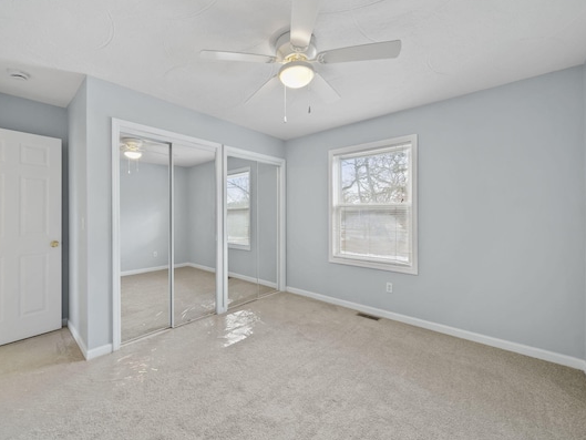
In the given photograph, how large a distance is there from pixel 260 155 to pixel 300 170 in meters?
0.68

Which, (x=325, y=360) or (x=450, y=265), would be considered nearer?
(x=325, y=360)

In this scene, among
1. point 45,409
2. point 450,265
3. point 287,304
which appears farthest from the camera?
point 287,304

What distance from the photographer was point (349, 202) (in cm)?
404

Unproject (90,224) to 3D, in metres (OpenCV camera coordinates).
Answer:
(-1.82, 0.04, 2.45)

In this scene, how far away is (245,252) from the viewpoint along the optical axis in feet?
13.6

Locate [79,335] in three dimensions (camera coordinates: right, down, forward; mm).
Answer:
(-2108, 1134, 2686)

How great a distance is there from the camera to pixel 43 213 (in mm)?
2853

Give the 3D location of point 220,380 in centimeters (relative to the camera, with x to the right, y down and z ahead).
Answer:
(-56, 124, 219)

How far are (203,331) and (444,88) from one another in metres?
3.48

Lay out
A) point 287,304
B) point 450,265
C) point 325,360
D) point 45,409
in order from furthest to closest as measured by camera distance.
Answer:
point 287,304 > point 450,265 > point 325,360 > point 45,409

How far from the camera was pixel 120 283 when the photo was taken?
2.64m

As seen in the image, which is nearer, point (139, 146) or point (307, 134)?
point (139, 146)

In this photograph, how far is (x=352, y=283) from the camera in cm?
398

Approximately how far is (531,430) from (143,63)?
12.1 ft

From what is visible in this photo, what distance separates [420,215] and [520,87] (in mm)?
1446

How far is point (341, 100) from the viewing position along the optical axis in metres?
3.12

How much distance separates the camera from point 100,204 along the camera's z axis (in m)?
2.51

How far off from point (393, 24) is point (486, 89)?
5.27 feet

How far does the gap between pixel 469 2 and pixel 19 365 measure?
4.19 meters

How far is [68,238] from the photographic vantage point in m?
3.09

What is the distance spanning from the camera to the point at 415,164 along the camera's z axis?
11.2ft

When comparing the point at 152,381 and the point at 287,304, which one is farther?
the point at 287,304
